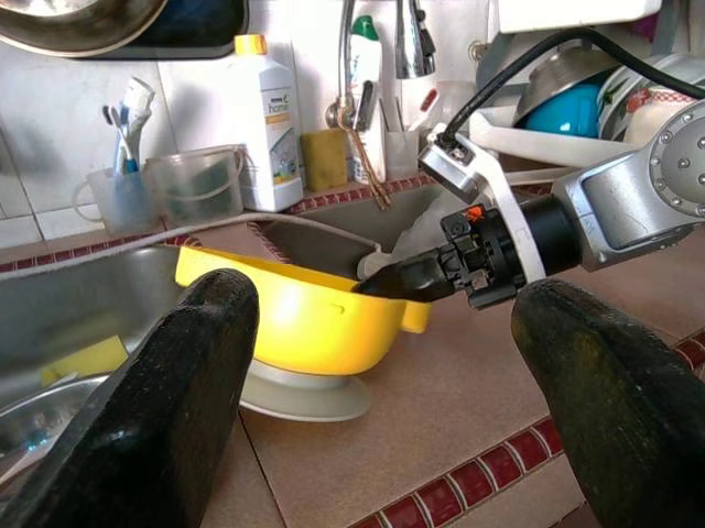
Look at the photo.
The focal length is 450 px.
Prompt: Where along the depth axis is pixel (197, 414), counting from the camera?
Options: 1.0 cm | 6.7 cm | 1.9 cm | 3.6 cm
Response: 6.7 cm

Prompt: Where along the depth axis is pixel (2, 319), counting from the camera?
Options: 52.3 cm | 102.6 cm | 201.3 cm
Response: 52.3 cm

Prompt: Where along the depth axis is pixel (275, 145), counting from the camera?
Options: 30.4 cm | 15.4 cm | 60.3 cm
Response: 60.3 cm

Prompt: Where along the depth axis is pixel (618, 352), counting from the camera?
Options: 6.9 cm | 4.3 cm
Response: 6.9 cm

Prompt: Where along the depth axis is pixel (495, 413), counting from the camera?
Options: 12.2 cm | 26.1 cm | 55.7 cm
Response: 26.1 cm

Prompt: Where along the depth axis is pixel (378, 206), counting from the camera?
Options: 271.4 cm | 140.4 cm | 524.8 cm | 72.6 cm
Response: 72.6 cm

